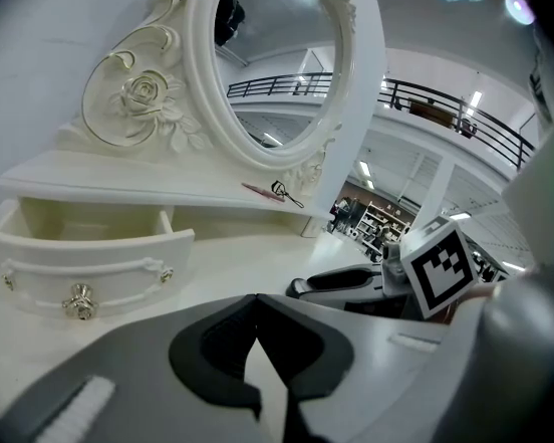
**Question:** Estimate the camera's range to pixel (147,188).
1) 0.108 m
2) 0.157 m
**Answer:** 1)

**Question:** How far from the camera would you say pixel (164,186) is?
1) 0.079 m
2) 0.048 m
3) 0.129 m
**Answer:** 3)

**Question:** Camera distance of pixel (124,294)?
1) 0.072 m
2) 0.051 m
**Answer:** 1)

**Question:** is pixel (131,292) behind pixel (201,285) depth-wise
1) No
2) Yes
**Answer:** 1)

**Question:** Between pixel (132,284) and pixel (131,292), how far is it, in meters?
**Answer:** 0.009 m

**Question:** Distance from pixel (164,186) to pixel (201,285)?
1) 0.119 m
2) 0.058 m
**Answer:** 1)

